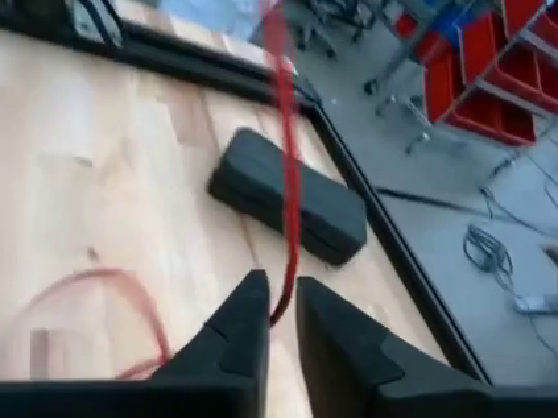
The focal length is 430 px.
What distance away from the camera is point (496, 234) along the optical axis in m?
2.796

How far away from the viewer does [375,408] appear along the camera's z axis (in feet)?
0.196

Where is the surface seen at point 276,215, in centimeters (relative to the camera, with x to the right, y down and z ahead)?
(-0.3, 0.6, 39.8)

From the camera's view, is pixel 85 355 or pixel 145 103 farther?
pixel 145 103

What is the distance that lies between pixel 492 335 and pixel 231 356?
86.88 inches

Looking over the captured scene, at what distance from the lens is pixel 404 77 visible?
132.72 inches

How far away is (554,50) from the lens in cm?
275.6

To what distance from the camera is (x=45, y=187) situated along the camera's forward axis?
0.304 metres

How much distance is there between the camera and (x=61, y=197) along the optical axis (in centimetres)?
30.6

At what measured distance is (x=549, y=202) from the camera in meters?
3.845

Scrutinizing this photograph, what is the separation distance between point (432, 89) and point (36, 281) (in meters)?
3.105

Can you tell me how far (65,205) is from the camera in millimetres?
303

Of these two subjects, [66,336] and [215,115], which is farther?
[215,115]

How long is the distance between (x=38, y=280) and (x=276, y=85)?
0.439 meters

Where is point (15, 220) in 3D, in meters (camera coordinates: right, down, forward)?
(-0.178, 0.008, 0.273)

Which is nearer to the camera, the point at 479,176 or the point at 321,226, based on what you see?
the point at 321,226

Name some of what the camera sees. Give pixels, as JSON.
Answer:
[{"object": "red cord", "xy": [285, 288]}]

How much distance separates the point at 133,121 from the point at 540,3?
2747mm
